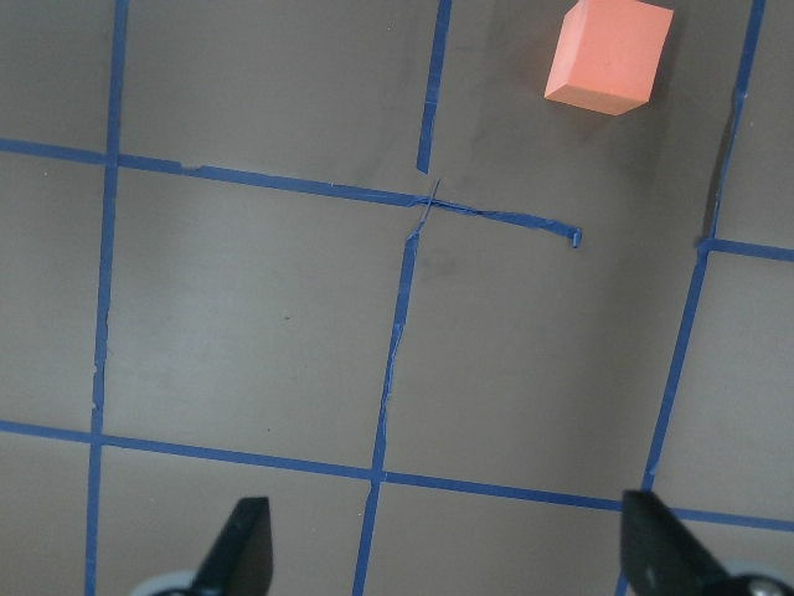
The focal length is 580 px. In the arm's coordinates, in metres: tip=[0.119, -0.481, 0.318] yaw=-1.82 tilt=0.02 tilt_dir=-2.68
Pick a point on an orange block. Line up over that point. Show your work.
Orange block: at (611, 42)
Where the gripper would land: (412, 323)
Gap right in the picture: about 0.135 m
Gap up in the picture: about 0.199 m
Picture right, in the arm's axes = (cos(yaw), sin(yaw)) = (cos(-1.82), sin(-1.82)) = (-0.247, -0.969)
Picture up, in the arm's axes = (-sin(yaw), cos(yaw)) = (0.969, -0.247)
Move = gap right * picture right + gap up * picture up = 0.135 * (-0.247, -0.969) + 0.199 * (0.969, -0.247) = (0.159, -0.180) m
Target = tip + move = (0.119, -0.481) + (0.159, -0.180) = (0.278, -0.661) m
Length of the move = sqrt(0.159^2 + (-0.180)^2) = 0.240 m
Lined up before moving (within 0.02 m)? 0.240 >= 0.02, so no
